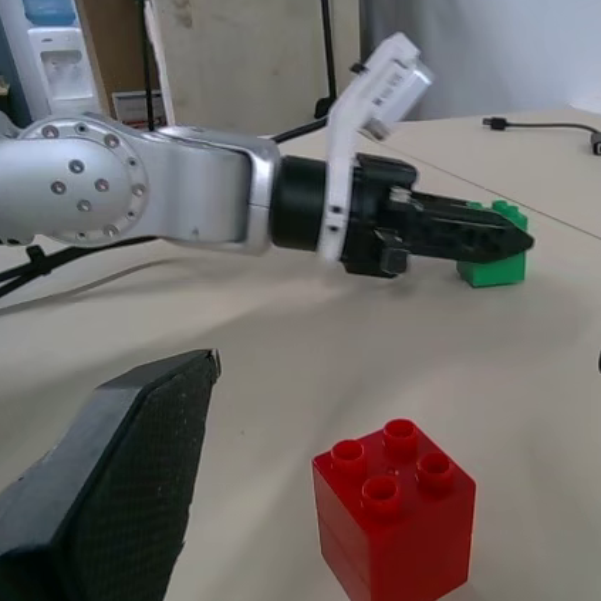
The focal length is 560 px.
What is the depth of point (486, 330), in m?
0.284
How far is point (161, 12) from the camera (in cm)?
111.5
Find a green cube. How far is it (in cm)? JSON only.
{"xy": [509, 272], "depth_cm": 32.4}
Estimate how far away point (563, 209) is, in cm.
45.4
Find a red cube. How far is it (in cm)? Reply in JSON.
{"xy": [395, 502], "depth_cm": 13.0}
